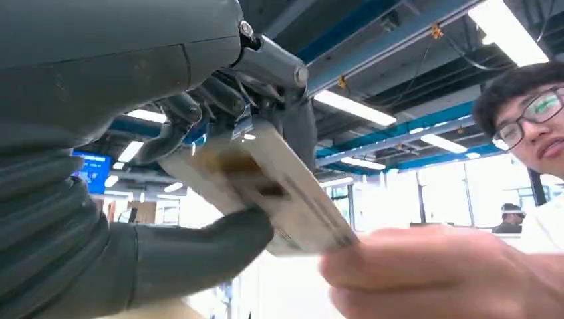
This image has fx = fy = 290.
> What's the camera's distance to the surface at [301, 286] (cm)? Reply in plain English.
It's about 38.2 cm away.
